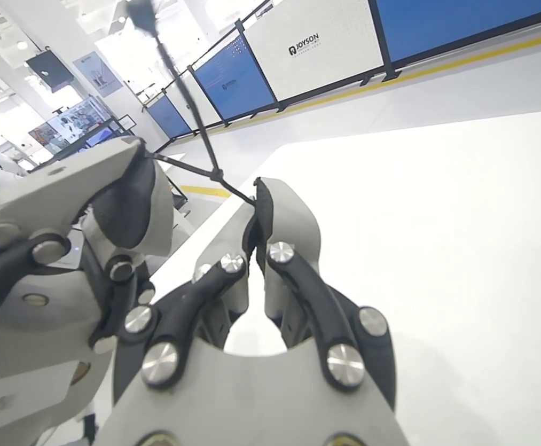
Does the spot at pixel (539, 311) or the table at pixel (450, 251) sit farther from the camera? The table at pixel (450, 251).
Need the closer of the spot at pixel (227, 40) and the spot at pixel (430, 282) to the camera. The spot at pixel (430, 282).
Compared with the spot at pixel (412, 244), is the spot at pixel (268, 46) closer to the camera? No.
